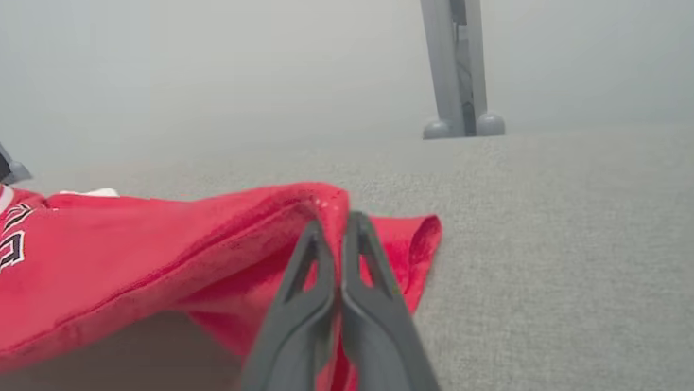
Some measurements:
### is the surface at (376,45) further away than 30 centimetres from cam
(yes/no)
Yes.

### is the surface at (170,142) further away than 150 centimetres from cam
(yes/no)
No.

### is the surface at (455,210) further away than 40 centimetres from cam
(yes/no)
No.

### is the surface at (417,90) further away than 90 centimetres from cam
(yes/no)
No.

